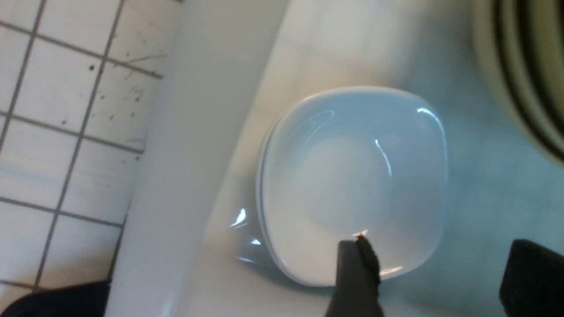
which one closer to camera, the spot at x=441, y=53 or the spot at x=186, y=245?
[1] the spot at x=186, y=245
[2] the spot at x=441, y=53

[1]

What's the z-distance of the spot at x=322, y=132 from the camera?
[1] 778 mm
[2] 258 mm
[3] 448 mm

[2]

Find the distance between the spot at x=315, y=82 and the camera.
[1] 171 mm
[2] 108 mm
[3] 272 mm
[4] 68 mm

[3]

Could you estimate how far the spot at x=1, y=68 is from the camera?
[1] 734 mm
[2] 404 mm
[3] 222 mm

[3]

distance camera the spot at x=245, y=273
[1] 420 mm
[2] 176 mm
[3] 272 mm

[3]

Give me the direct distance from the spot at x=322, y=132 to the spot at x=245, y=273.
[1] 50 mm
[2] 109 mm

[2]

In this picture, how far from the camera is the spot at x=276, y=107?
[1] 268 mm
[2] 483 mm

[1]

